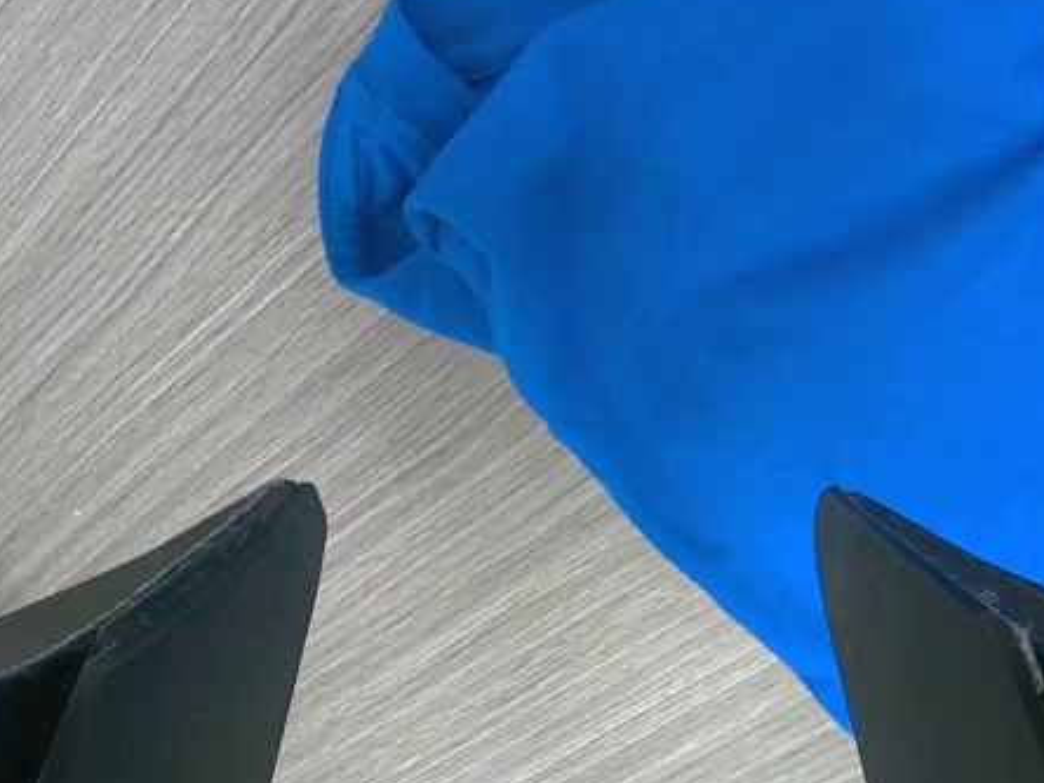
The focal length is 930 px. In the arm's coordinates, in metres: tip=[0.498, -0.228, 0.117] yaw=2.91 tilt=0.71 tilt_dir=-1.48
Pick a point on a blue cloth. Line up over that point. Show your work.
Blue cloth: pixel (906, 182)
Spot straight below the gripper: (637, 416)
Error right in the picture: about 0.053 m
Error up in the picture: about 0.051 m
Picture right, in the arm's axes = (cos(yaw), sin(yaw)) = (cos(2.91), sin(2.91)) = (-0.973, 0.230)
Picture up, in the arm's axes = (-sin(yaw), cos(yaw)) = (-0.230, -0.973)
Move = error right * picture right + error up * picture up = 0.053 * (-0.973, 0.230) + 0.051 * (-0.230, -0.973) = (-0.063, -0.037) m
Goal = tip + move = (0.498, -0.228) + (-0.063, -0.037) = (0.435, -0.265) m
Length of the move = sqrt((-0.063)^2 + (-0.037)^2) = 0.073 m
Lined up before the move (within 0.02 m)? 0.073 >= 0.02, so no
